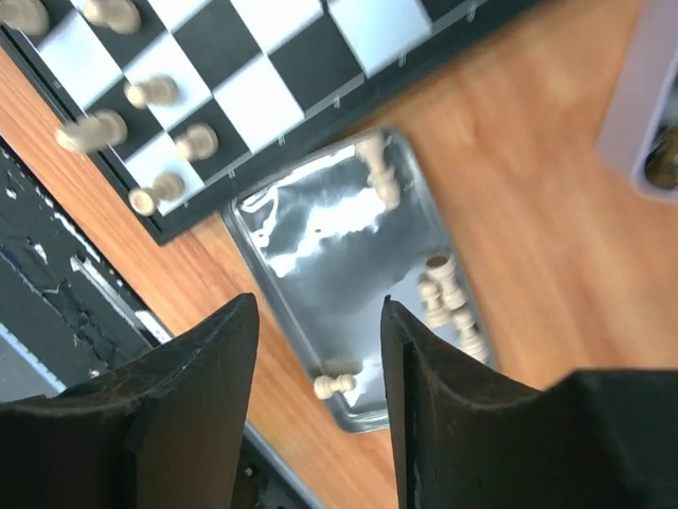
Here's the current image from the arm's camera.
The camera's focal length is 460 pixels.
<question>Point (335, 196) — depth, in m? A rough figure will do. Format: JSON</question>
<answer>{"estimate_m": 0.27}</answer>
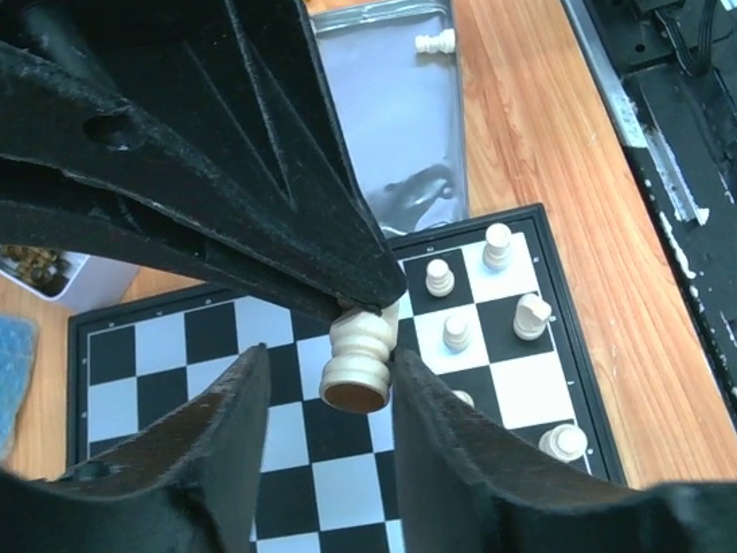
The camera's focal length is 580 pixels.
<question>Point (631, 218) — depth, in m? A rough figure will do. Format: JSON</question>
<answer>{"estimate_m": 0.35}</answer>
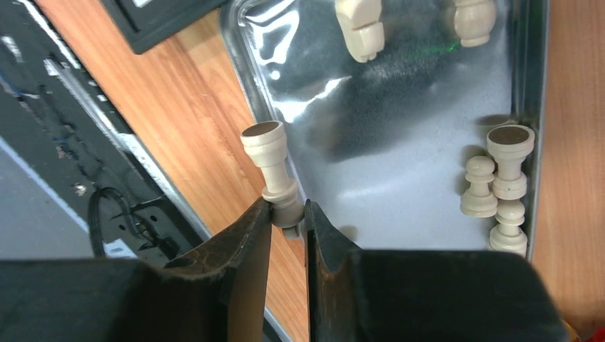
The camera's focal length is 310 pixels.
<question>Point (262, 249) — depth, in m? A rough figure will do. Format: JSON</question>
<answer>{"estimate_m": 0.13}</answer>
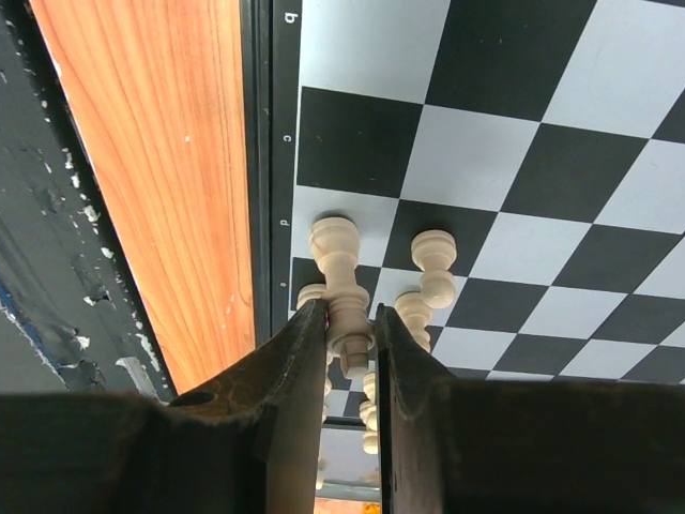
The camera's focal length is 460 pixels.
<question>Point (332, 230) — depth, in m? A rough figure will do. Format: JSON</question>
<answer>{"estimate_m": 0.16}</answer>
